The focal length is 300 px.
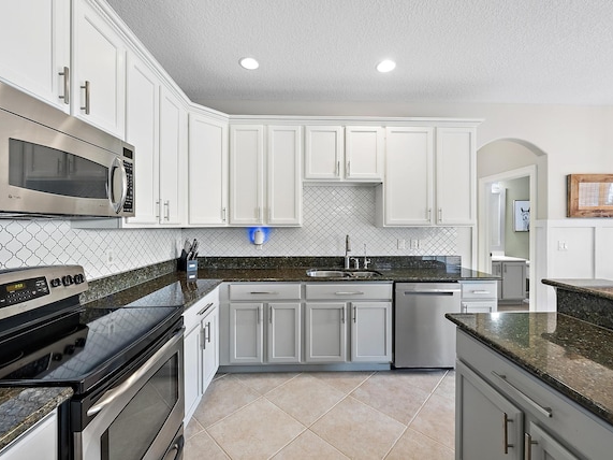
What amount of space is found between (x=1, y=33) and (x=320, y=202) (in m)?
2.66

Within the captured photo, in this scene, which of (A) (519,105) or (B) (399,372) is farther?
(A) (519,105)

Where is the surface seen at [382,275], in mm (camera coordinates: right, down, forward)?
(729, 436, 2913)

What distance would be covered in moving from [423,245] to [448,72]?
1.71m

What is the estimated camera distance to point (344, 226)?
3.34 m

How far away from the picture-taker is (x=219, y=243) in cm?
325

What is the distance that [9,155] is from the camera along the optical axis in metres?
0.91

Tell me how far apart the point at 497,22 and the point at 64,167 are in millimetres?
2685

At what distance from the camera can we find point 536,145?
3.50 meters

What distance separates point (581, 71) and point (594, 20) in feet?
2.77

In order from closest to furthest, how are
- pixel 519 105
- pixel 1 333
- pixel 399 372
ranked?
1. pixel 1 333
2. pixel 399 372
3. pixel 519 105

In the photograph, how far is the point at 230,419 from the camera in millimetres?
2113

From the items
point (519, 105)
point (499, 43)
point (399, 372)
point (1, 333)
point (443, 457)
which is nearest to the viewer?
point (1, 333)

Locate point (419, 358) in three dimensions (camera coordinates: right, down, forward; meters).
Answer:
(1.02, 1.16, 2.75)

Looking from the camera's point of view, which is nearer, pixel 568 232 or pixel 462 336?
pixel 462 336

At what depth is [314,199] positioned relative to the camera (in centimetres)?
333

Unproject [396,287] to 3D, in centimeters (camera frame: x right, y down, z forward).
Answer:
(81, 51, 272)

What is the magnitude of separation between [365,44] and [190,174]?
1.78 metres

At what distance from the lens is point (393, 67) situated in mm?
2635

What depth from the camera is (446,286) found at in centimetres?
273

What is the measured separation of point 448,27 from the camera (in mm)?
2123

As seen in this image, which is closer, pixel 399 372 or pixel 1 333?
pixel 1 333

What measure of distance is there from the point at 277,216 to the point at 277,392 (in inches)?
61.0
